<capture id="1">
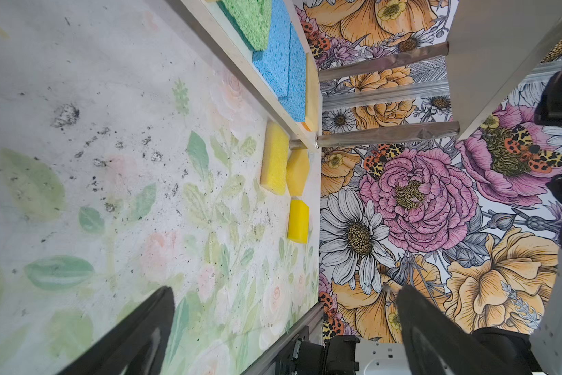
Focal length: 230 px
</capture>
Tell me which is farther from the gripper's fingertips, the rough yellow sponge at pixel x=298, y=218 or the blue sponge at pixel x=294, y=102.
The rough yellow sponge.
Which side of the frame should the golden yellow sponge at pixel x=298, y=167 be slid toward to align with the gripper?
Left.
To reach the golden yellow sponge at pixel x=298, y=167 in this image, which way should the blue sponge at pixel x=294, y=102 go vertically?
Down.
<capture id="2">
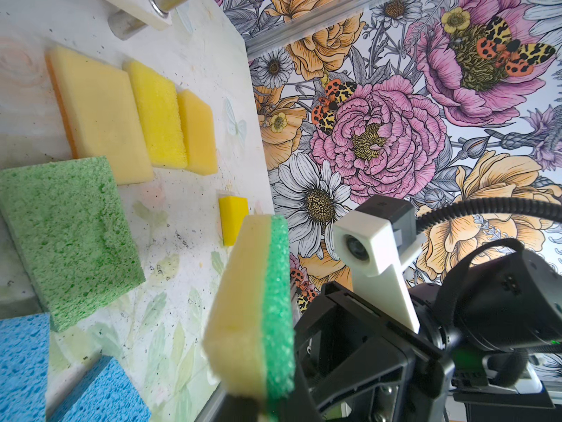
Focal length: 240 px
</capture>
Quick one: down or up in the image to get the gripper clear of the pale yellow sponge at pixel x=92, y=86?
Down.
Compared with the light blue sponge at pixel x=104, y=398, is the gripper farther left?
Nope.
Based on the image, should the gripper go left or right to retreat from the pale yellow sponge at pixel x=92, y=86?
Right.
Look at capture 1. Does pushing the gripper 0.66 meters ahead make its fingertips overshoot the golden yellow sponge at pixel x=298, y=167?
Yep.
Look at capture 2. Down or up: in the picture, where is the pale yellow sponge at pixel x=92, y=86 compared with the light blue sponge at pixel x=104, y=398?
Up.
